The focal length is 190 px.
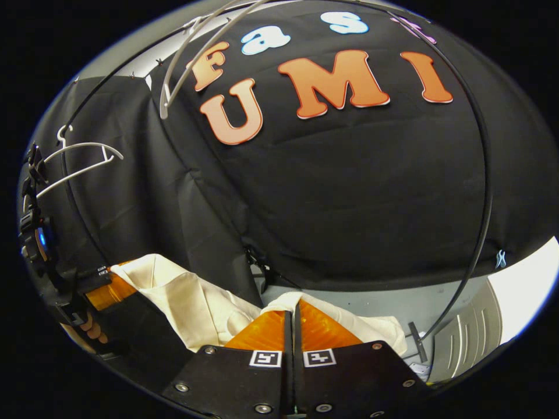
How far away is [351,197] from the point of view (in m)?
0.79

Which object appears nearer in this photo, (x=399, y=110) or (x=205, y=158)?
(x=399, y=110)

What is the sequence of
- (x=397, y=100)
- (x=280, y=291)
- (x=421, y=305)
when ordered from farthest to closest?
1. (x=280, y=291)
2. (x=421, y=305)
3. (x=397, y=100)

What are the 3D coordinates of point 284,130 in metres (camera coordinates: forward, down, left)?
(0.732, -0.384, -0.018)

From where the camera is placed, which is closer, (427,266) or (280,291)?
(427,266)

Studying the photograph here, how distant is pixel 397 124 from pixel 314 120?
34.6cm

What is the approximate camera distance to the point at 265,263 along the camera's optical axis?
1243 mm

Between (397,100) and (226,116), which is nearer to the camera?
(397,100)

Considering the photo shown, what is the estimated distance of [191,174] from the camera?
0.96 m

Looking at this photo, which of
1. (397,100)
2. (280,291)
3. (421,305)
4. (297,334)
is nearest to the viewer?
(297,334)

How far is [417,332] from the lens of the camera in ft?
2.00

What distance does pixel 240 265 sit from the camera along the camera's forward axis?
3.508 feet

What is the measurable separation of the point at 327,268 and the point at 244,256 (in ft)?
1.74

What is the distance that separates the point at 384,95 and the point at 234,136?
701mm

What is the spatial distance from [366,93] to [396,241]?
822 millimetres

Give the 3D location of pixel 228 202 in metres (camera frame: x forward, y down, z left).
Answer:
(1.074, -0.046, 0.303)

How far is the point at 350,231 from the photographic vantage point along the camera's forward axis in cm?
88.7

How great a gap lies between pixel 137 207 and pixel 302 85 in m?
1.05

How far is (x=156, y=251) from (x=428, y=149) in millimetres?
1418

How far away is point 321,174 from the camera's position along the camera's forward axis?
0.79m

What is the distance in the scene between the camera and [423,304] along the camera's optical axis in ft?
2.53

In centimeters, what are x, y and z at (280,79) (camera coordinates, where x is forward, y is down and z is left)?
(61.3, -63.6, 0.5)

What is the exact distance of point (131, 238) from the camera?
2.391 ft
